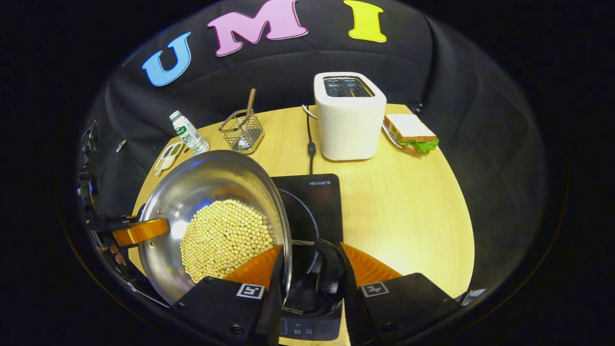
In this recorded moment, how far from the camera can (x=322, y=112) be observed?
0.828ft

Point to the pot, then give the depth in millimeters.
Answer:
[211,193], 211 millimeters

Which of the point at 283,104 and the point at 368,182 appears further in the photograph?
the point at 283,104

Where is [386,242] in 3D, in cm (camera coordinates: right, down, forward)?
(13.9, 13.7, 22.6)

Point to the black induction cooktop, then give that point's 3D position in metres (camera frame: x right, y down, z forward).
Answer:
(314, 198), at (0.012, 0.047, 0.256)

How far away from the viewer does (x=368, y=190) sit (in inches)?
11.74

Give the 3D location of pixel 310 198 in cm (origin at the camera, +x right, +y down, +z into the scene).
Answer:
(0.4, 4.7, 25.8)

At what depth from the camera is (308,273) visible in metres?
0.175

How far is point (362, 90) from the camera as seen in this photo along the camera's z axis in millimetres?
278

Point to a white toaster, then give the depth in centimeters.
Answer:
(350,116), 24.2 centimeters

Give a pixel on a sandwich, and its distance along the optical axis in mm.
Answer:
(410, 133), 305 mm

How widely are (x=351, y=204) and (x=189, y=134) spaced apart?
20.34 inches

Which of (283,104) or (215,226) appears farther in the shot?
(283,104)

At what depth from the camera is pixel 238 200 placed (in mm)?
204

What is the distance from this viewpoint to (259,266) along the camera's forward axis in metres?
0.089

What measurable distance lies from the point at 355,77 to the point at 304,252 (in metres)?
0.436

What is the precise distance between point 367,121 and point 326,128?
0.076 m

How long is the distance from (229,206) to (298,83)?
623 millimetres

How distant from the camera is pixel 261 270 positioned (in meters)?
0.084

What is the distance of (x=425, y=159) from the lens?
0.314m

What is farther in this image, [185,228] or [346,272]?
[185,228]
